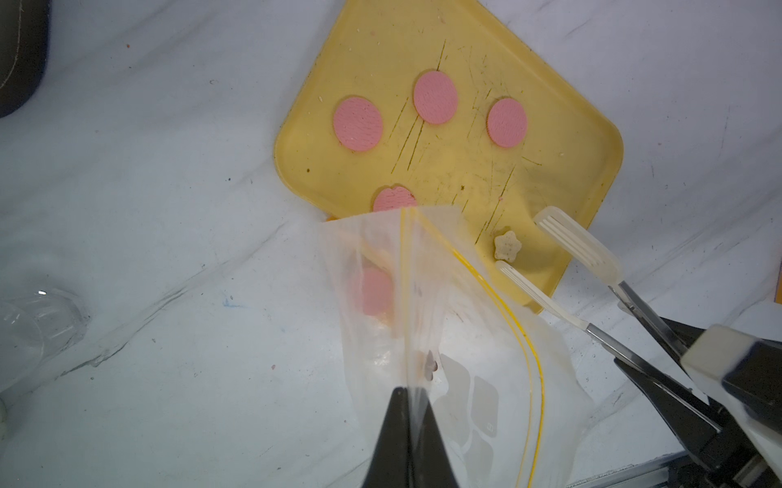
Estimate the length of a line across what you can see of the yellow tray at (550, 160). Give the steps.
Real span ~ 31.2 cm
Edges: (313, 64), (598, 210)
Span in the image = sqrt((598 - 313)**2 + (210 - 64)**2) = 320 px
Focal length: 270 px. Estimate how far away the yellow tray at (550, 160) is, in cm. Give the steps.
Depth = focal length * real span / span in the image = 270 * 31.2 / 320 = 26.3 cm
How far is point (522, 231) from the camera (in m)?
0.291
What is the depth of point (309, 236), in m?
0.247
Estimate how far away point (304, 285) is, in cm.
25.2
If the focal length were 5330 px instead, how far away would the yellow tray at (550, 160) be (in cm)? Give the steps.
Depth = focal length * real span / span in the image = 5330 * 31.2 / 320 = 519.7 cm
